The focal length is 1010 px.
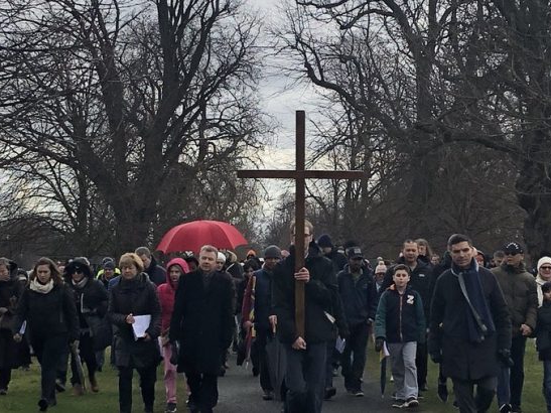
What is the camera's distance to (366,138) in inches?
961

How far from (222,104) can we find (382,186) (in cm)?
759

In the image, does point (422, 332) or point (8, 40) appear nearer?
point (8, 40)

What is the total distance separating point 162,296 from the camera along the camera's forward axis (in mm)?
11921

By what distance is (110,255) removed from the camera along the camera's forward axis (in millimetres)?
31182

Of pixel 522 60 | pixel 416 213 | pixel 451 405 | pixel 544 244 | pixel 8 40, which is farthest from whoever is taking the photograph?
pixel 416 213

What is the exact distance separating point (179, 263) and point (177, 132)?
21283mm

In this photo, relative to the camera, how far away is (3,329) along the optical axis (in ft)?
43.2

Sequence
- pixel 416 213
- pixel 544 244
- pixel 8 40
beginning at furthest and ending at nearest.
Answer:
pixel 416 213 > pixel 544 244 > pixel 8 40

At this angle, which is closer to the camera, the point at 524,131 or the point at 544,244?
the point at 524,131

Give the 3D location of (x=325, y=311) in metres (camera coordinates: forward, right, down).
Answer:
(8.89, 0.44, 0.92)

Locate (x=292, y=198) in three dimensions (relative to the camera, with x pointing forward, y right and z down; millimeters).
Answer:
(37188, 629, -277)

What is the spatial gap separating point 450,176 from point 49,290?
17643 mm

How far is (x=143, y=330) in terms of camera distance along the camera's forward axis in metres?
10.7

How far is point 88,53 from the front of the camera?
1116 cm

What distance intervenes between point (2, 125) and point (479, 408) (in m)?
5.26

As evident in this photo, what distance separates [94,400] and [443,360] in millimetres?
5640

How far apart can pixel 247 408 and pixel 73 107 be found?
4.78m

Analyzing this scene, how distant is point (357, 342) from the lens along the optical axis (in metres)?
13.1

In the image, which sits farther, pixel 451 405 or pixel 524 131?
pixel 524 131

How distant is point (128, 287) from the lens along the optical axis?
35.8 ft

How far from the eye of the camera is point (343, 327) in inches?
357

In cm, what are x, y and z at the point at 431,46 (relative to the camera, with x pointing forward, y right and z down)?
(2004, 310, -317)
